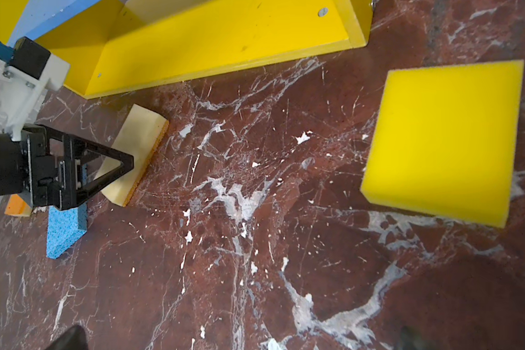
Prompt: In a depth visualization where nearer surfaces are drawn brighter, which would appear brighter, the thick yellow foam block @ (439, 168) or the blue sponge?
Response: the thick yellow foam block

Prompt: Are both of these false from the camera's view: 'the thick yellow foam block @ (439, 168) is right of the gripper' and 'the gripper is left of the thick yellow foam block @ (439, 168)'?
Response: no

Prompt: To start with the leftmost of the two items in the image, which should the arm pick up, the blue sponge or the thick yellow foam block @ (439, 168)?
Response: the blue sponge

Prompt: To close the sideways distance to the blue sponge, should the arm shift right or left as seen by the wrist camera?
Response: left

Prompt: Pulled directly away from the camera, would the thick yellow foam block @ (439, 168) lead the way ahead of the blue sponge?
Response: no

